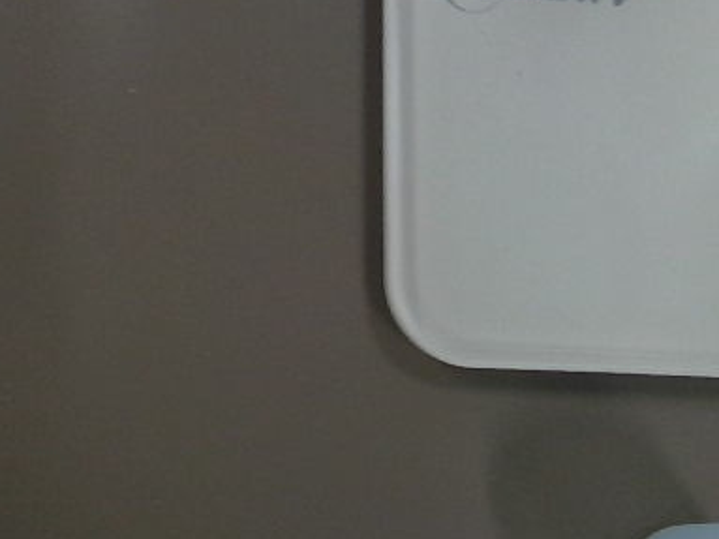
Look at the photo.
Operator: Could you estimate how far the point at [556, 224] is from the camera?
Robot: 38.9 centimetres
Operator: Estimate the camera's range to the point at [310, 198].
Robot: 37.1 centimetres
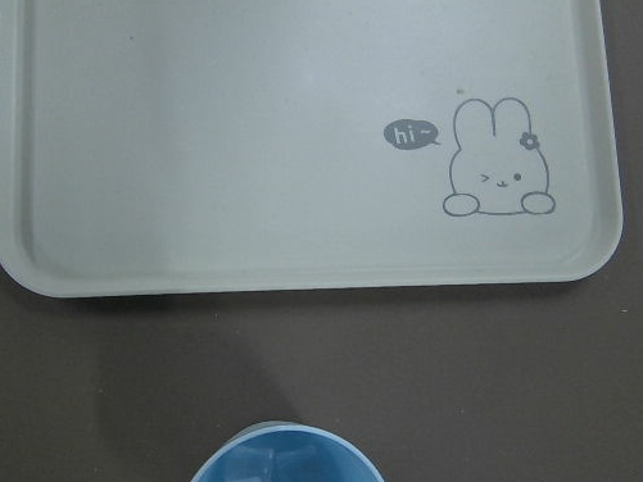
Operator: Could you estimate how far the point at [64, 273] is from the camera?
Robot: 27.9 centimetres
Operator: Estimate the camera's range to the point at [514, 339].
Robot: 30.7 centimetres
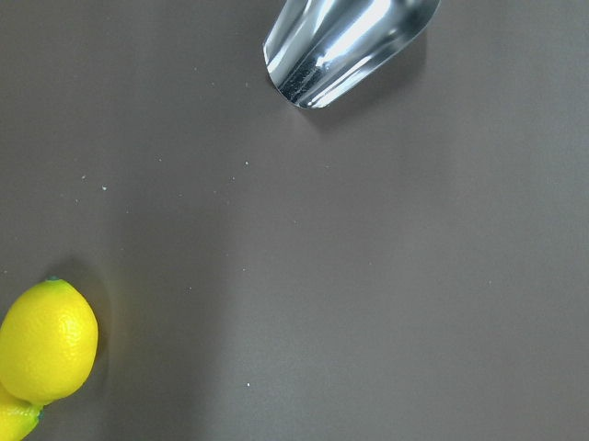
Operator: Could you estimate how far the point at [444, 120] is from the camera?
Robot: 34.3 centimetres
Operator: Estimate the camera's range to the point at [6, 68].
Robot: 35.0 centimetres
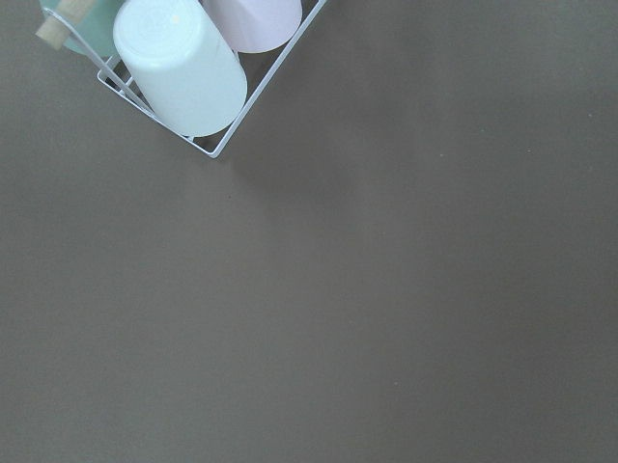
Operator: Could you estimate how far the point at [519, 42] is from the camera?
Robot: 43.4 centimetres
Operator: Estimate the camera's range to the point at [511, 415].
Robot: 41.2 centimetres
